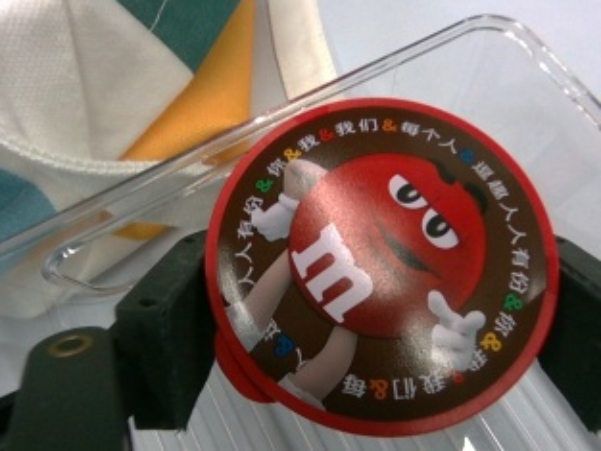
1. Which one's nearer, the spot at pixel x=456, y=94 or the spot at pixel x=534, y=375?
I'd say the spot at pixel x=534, y=375.
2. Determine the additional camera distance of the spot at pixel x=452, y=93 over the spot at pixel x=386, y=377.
My estimate is 10.9 cm.
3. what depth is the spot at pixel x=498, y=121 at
That's 17.0 cm.
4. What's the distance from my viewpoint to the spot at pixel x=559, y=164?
It's roughly 16.1 cm from the lens.
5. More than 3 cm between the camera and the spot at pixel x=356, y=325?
yes
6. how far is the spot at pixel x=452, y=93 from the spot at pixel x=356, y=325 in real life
Roughly 14.1 cm.
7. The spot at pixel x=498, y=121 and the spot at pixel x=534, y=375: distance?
Best guess: 10.1 cm.
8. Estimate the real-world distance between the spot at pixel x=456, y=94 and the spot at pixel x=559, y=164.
Roughly 5.2 cm.
